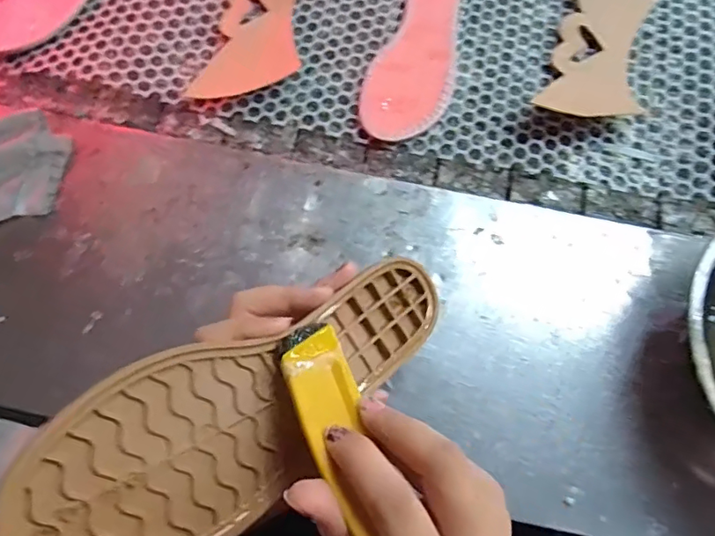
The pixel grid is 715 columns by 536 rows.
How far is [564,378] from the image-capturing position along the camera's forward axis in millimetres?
390

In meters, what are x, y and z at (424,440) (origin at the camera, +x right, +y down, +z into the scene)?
(0.028, 0.070, 0.215)

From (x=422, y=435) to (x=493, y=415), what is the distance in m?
0.180

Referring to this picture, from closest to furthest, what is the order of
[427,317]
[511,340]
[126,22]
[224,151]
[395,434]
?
[395,434] < [427,317] < [511,340] < [224,151] < [126,22]

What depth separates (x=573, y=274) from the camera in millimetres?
413

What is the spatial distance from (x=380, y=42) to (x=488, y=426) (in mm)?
366

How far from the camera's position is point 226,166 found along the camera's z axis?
0.437 m

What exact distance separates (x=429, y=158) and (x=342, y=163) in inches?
3.12

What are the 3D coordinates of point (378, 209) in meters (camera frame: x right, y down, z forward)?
(0.017, -0.049, 0.431)

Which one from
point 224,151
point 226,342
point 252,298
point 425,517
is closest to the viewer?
point 425,517

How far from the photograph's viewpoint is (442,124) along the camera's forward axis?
1.569 ft

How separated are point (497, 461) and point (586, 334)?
11.8 cm

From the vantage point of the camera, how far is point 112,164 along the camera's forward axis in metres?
0.438

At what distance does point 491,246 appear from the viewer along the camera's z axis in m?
0.419

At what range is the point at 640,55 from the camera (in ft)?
1.632

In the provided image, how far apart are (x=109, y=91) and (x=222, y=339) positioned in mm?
347

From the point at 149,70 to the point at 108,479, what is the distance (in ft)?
1.296

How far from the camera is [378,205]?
0.432 metres

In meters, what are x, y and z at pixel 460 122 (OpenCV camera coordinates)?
(0.095, -0.135, 0.479)

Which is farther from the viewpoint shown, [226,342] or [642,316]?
[642,316]

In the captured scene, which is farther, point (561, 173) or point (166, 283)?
point (561, 173)

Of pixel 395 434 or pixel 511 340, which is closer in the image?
pixel 395 434

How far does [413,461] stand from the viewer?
0.214 m
